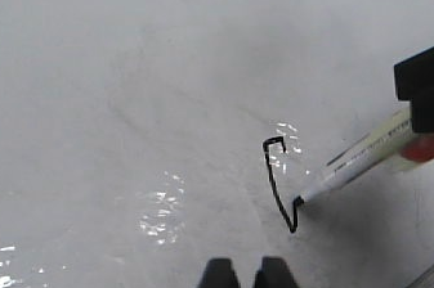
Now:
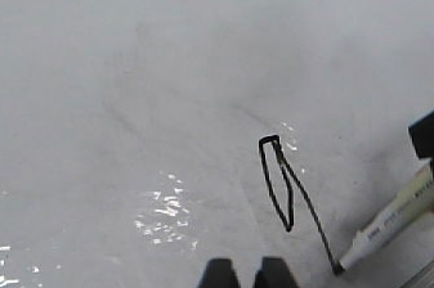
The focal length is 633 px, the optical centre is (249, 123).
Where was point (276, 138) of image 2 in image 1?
[280, 139]
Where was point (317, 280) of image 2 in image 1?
[321, 282]
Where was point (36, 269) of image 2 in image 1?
[41, 269]
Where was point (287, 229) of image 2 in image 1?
[291, 230]
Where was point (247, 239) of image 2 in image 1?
[251, 240]
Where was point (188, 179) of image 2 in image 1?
[193, 180]
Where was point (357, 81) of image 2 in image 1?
[361, 82]
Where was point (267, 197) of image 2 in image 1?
[271, 198]
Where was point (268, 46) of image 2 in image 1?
[273, 48]
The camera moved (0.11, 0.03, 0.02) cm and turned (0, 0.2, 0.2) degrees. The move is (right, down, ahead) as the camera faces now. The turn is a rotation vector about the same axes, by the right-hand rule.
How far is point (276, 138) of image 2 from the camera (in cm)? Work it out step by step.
Match in image 1: (280, 139)
Lens distortion: small
Without the rotation = (280, 139) rotated by (0, -0.2, -0.2) degrees = (278, 139)
Shift in x = 278 - 276 = 2 px, too small to triangulate
Estimated depth: about 35.2 cm
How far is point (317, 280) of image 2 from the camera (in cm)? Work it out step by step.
Match in image 1: (321, 282)
Lens distortion: small
Without the rotation = (321, 282) rotated by (0, -0.2, -0.2) degrees = (319, 282)
Shift in x = 319 - 317 = 2 px, too small to triangulate
Estimated depth: about 34.4 cm
